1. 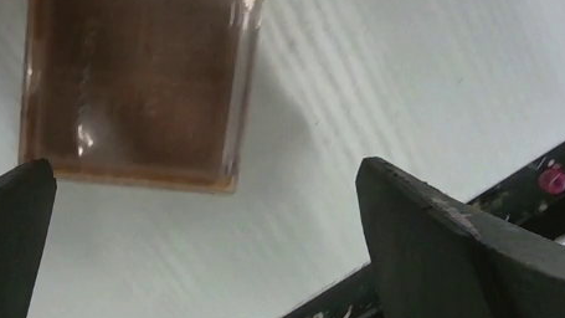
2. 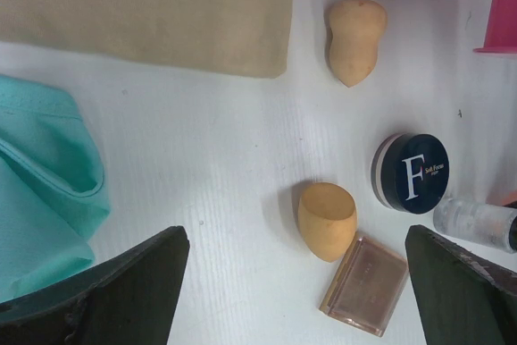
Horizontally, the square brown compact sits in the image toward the right.
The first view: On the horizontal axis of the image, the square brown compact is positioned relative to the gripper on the left.
